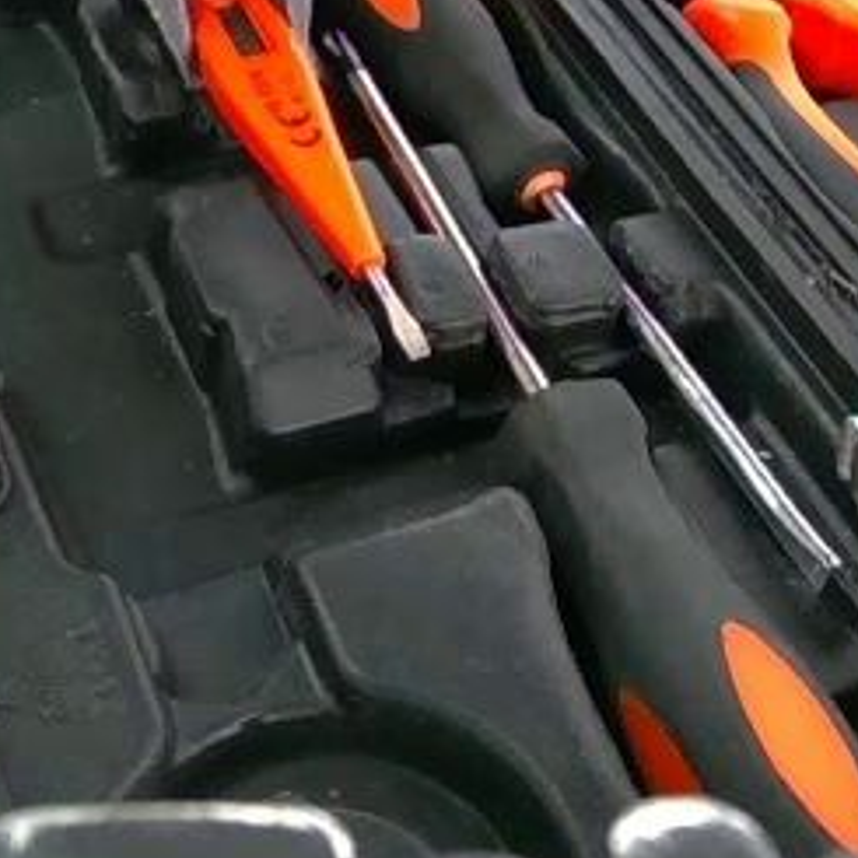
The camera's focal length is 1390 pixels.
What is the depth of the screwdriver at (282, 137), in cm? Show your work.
Physical span ~ 1.5 cm
Edges: (255, 151), (330, 114)
Span in the image = sqrt((330 - 255)**2 + (151 - 114)**2) = 84 px
Depth = focal length * physical span / span in the image = 1390 * 1.5 / 84 = 24.8 cm
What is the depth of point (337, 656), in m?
0.180
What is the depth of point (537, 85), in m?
0.266
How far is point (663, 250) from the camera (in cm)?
23.2
